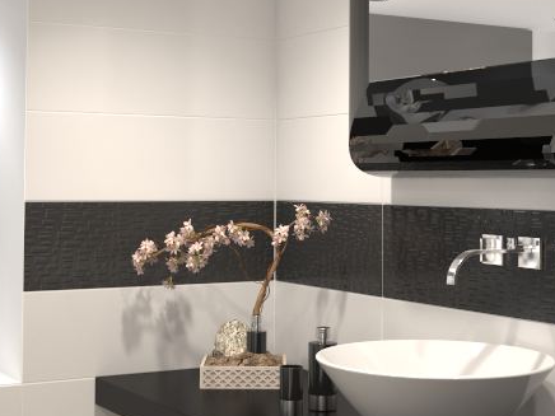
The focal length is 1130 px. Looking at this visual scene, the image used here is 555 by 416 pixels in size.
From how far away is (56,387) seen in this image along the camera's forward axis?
3.57m

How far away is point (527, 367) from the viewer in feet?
9.01

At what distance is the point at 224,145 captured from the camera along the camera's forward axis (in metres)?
3.84

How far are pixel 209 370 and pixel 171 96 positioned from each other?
0.92 meters

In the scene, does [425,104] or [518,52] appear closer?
[518,52]

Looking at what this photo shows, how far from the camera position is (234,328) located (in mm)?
3576

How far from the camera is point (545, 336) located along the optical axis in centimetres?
280

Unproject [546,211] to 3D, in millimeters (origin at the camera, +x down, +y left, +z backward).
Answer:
(9, -666, -2791)

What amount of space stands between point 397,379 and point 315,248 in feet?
4.33

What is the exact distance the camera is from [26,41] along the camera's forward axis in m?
3.50

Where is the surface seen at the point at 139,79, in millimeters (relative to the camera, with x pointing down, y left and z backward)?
(-421, 452, -3678)

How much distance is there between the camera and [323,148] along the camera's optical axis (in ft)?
12.1

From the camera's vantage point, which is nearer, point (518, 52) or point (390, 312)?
point (518, 52)

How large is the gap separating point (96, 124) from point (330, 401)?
3.89 feet

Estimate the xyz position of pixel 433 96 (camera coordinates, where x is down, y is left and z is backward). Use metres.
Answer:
(-0.28, -0.38, -2.77)

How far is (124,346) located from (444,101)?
4.87ft

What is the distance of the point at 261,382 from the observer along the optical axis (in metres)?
3.45

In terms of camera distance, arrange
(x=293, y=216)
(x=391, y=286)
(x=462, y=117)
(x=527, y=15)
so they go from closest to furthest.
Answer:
(x=527, y=15) → (x=462, y=117) → (x=391, y=286) → (x=293, y=216)

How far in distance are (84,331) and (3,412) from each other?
345mm

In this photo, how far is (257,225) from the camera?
3534 millimetres

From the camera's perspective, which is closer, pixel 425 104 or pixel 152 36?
pixel 425 104

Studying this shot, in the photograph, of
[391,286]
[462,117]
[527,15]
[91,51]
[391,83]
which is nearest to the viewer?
[527,15]

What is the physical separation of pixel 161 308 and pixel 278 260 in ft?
1.49
